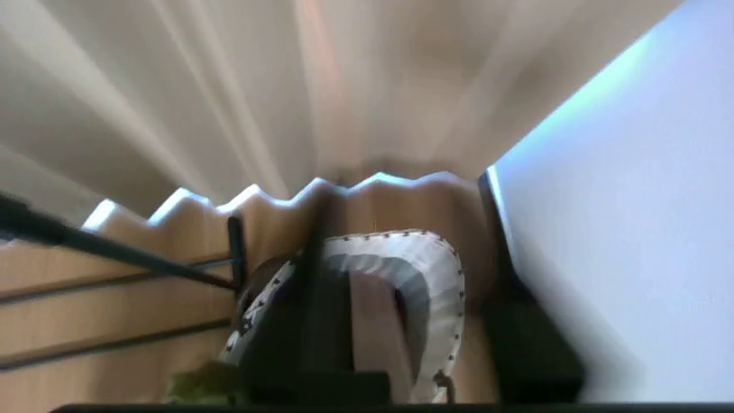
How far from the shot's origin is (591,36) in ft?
1.823

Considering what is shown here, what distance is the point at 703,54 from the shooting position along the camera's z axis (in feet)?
1.475

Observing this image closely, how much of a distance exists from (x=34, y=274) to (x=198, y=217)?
0.400 m

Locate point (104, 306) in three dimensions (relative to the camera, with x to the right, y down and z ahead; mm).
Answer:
(-637, 244, 897)

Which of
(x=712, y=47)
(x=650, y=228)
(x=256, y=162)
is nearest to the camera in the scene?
(x=712, y=47)

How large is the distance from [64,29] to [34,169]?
38.9cm

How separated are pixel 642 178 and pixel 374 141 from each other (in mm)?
523

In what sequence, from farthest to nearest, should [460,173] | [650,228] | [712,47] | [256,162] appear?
1. [460,173]
2. [256,162]
3. [650,228]
4. [712,47]

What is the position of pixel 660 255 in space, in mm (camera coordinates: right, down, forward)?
(448, 74, 566)

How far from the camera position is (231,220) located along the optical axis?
1.008 m

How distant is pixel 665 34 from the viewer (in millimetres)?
481

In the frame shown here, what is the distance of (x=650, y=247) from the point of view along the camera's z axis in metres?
0.579

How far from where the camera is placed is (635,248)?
0.604 metres

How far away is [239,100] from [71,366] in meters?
0.769

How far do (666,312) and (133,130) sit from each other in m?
0.917

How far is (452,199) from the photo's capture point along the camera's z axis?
1122 millimetres

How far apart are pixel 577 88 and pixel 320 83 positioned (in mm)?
456

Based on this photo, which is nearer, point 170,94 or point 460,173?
point 170,94

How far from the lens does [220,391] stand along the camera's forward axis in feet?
1.637

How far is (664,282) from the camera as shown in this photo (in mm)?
565

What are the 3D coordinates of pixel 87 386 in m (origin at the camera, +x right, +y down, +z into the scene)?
(-0.649, 0.417, 0.855)

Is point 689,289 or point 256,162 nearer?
point 689,289
